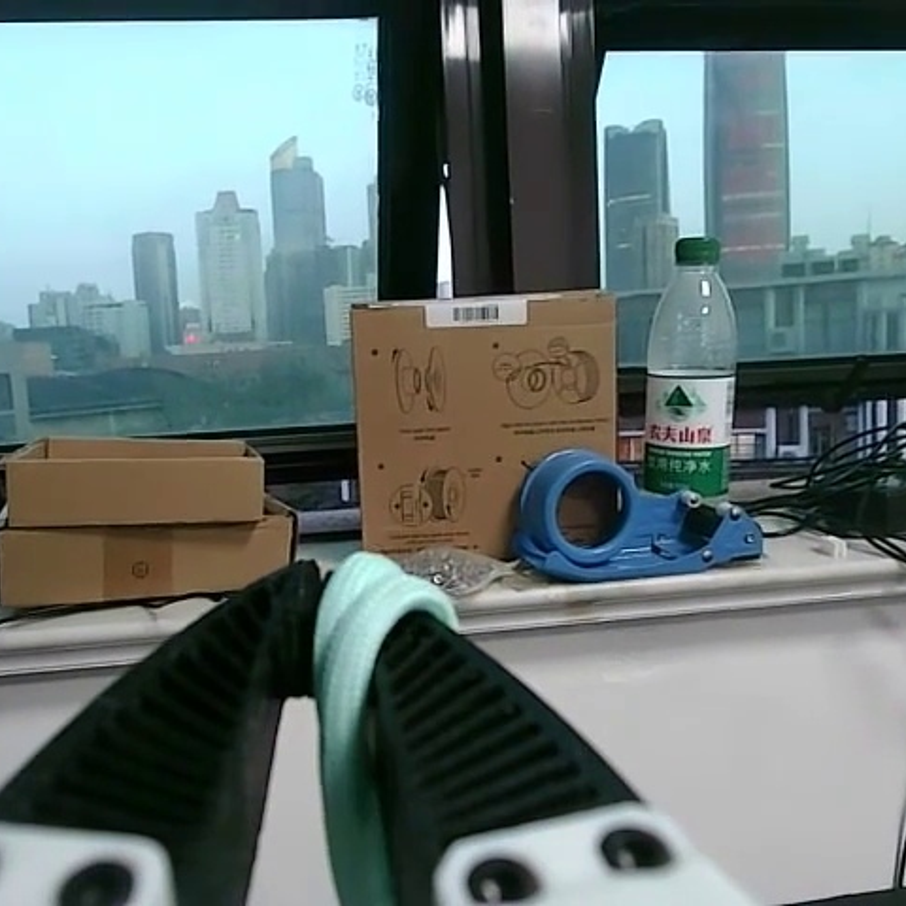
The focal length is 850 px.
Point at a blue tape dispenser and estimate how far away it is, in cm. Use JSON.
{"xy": [672, 533], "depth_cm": 42.5}
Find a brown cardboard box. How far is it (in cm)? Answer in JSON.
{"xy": [474, 387], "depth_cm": 43.4}
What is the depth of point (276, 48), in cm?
62.4
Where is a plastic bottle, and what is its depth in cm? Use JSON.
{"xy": [693, 331], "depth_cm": 44.3}
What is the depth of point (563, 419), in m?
0.43
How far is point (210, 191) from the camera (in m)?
0.64
